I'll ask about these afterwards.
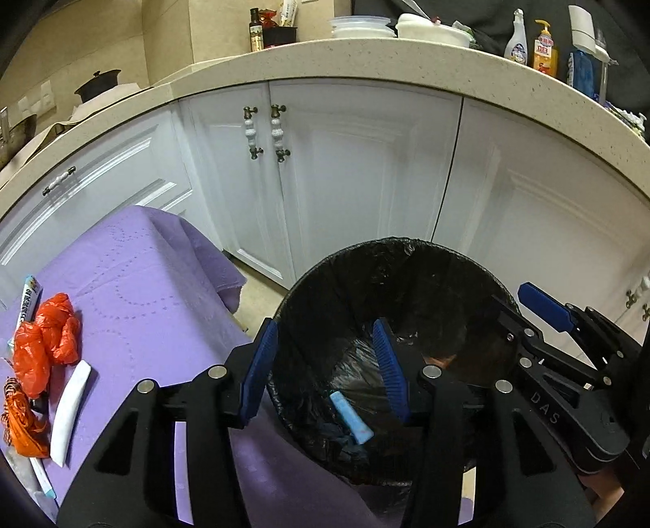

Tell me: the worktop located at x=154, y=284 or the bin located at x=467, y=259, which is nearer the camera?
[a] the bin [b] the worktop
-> [b]
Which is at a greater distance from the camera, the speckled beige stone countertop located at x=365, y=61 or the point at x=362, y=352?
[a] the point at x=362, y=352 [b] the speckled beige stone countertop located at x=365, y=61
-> [a]
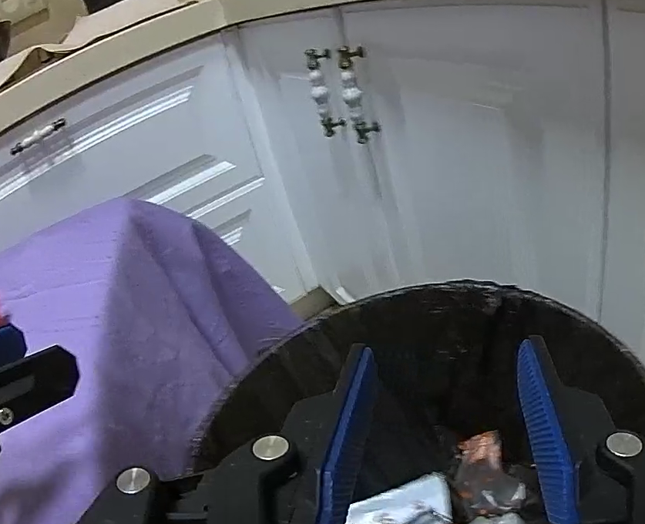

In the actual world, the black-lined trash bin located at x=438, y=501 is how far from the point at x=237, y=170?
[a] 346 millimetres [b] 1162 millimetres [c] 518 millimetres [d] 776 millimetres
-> [d]
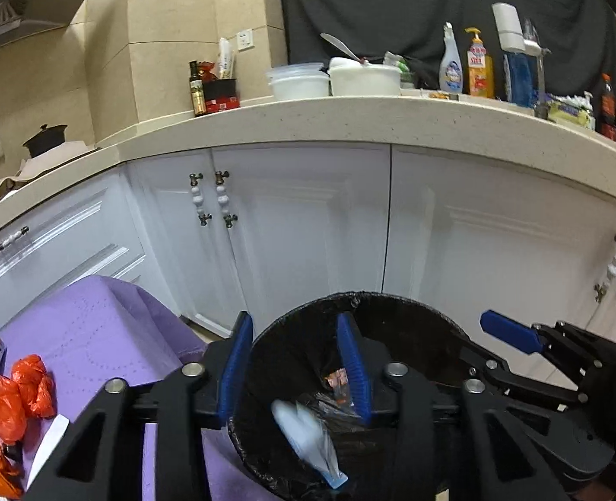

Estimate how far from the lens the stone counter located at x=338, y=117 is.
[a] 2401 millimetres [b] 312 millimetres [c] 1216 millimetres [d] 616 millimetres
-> [b]
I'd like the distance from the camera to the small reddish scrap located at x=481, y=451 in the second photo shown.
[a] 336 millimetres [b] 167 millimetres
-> [a]
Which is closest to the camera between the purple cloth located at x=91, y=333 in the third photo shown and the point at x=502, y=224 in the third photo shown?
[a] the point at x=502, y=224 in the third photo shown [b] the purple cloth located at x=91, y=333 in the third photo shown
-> [b]
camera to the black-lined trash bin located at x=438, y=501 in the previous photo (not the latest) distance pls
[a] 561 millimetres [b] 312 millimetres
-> [b]
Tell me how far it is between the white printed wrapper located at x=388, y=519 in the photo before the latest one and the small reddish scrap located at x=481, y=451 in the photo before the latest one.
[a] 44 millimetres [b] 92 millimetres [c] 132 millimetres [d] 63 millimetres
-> [b]
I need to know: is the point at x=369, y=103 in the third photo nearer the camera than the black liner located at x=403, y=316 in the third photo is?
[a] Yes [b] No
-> [a]
